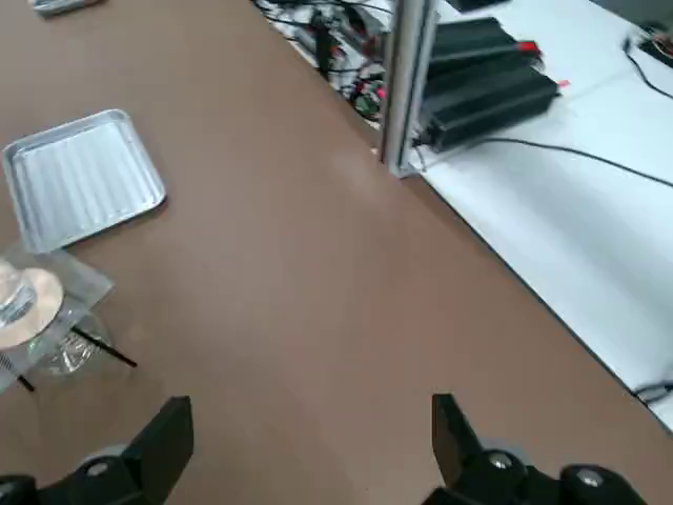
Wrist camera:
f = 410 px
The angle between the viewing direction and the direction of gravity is 33 deg.
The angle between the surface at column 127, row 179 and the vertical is 90 deg.
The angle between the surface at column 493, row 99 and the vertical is 72 deg.
